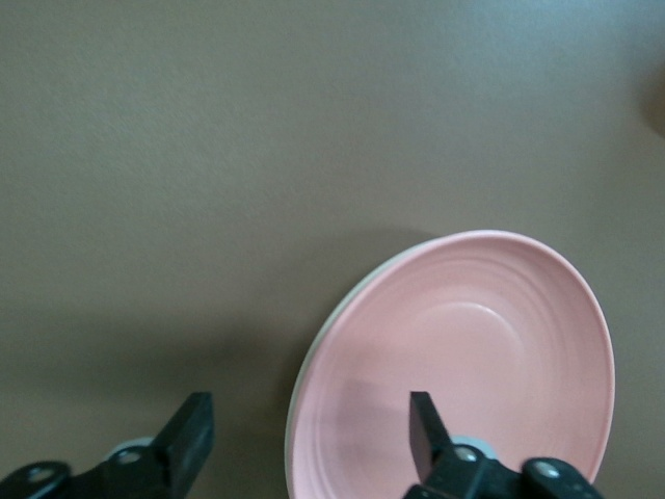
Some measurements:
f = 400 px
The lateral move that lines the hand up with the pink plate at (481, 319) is 95 mm right.
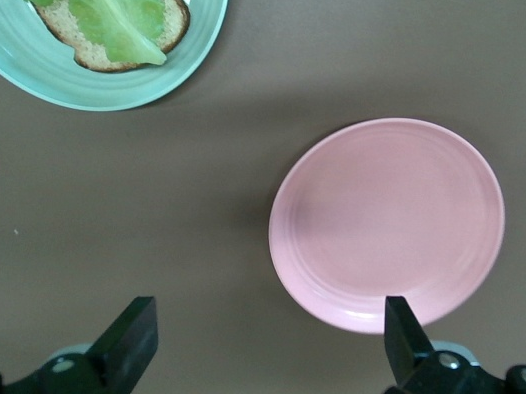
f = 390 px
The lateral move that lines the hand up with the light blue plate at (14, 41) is 198 mm left.
